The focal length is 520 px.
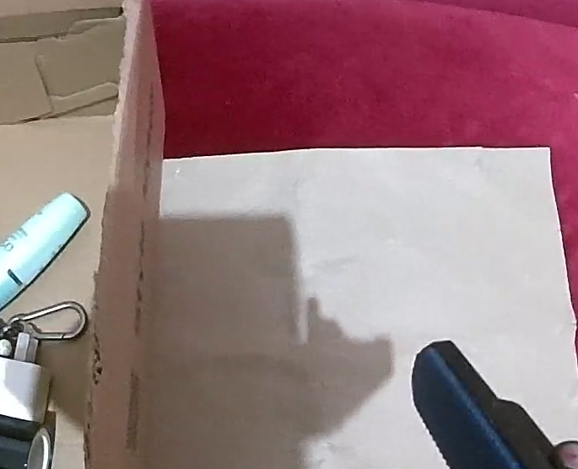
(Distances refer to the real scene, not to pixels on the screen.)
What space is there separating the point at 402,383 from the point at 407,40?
26.1 centimetres

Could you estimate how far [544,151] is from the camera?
0.338 m

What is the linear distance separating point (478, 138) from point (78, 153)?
271 mm

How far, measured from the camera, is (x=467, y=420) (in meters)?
0.091

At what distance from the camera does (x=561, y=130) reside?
0.358 m

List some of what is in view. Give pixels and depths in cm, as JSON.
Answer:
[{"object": "white charger", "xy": [15, 388], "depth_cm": 21.7}, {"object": "carabiner", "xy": [36, 329], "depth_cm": 25.4}, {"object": "open cardboard box", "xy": [129, 287], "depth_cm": 19.7}, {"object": "black cylinder", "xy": [7, 451], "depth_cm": 19.7}, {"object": "light blue tube", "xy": [24, 257], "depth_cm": 24.9}]

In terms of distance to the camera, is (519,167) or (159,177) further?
(519,167)

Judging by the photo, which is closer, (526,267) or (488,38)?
(526,267)

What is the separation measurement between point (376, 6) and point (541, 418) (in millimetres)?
337

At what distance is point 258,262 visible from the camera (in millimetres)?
289

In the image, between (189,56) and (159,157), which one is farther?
(189,56)

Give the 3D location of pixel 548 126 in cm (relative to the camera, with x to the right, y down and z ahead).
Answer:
(20.3, -7.8, 35.8)

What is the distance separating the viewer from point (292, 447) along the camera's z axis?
0.250m

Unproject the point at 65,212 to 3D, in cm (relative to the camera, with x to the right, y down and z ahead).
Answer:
(-12.2, -1.1, 26.6)

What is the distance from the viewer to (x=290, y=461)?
247mm

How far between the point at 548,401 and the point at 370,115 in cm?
21.8

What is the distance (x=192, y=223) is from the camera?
295 millimetres

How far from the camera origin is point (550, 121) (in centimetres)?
36.0
